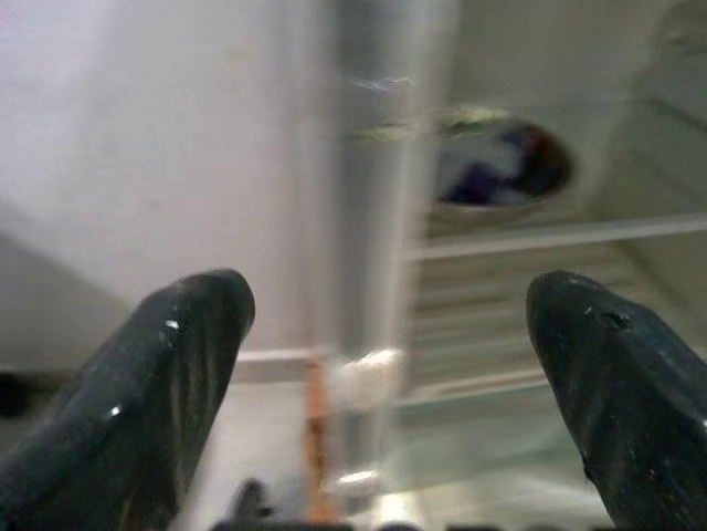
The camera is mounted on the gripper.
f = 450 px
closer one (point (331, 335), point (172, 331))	Point (172, 331).
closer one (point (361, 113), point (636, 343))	Point (636, 343).
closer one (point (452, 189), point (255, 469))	Point (452, 189).
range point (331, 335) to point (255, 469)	28 in.
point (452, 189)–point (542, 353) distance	9 in.
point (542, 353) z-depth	4 in.
